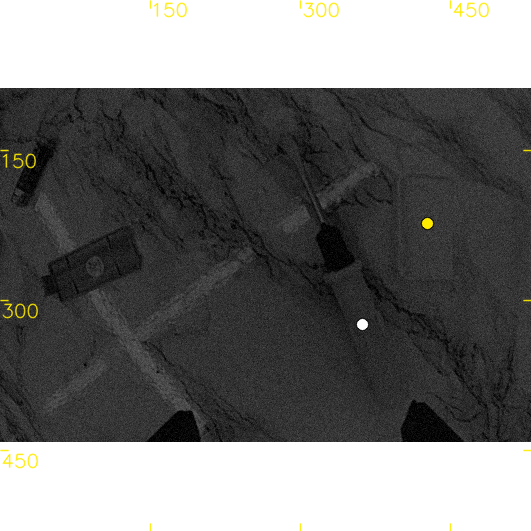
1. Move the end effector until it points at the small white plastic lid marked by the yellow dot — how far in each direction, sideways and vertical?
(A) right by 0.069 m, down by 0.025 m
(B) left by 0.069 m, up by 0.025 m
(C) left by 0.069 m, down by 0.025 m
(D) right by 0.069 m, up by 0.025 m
(D) right by 0.069 m, up by 0.025 m
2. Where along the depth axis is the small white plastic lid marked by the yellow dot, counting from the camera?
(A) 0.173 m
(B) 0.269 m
(A) 0.173 m
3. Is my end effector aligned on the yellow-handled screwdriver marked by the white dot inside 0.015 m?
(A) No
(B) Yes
(A) No
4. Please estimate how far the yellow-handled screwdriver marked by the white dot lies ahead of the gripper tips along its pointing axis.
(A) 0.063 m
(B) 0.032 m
(A) 0.063 m
